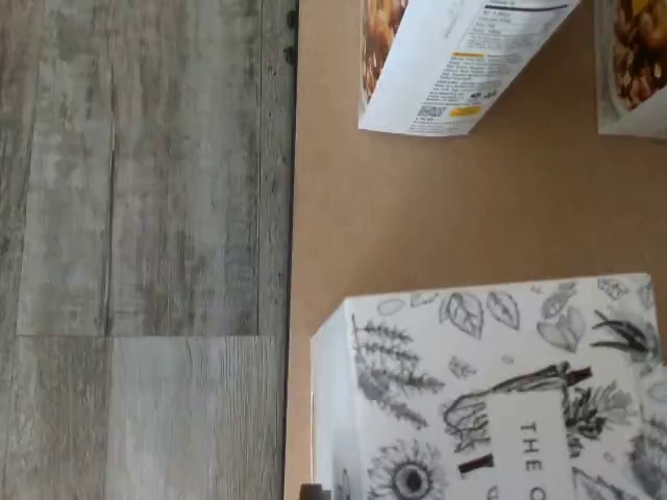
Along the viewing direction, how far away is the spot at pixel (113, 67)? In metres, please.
0.390m.

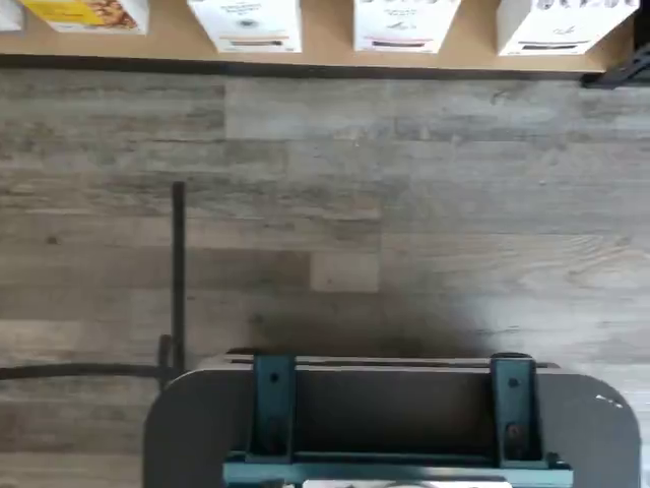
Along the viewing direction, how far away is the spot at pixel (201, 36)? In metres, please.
0.889m.

